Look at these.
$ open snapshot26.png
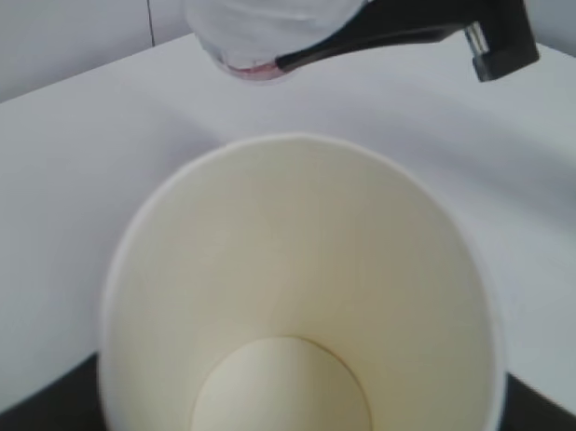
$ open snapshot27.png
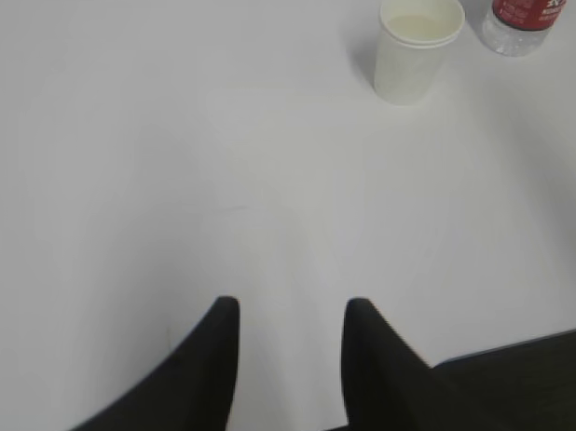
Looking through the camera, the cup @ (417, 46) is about 36.1 cm away.
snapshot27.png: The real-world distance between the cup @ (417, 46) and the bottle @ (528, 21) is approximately 14.3 cm.
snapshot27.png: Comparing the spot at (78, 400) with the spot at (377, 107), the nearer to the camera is the spot at (78, 400).
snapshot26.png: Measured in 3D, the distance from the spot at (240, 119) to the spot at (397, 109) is 17.3 cm.
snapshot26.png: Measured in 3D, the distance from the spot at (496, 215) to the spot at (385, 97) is 18.7 cm.
